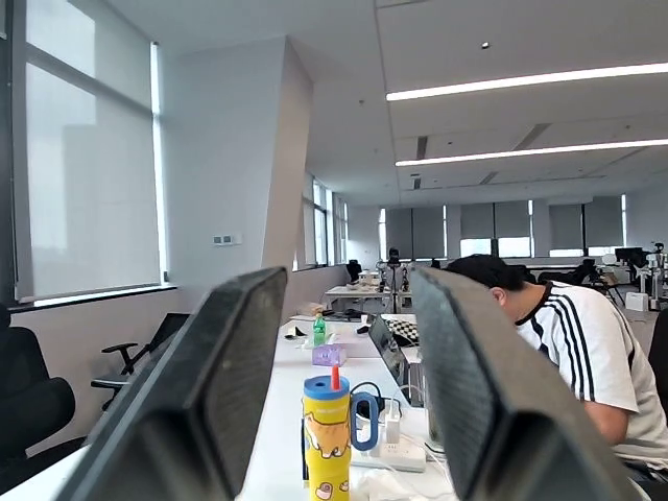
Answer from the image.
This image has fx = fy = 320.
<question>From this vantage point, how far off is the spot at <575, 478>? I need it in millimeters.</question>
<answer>44 mm</answer>
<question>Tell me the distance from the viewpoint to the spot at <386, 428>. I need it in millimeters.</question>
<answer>680 mm</answer>
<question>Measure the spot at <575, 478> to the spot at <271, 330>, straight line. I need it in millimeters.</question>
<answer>68 mm</answer>
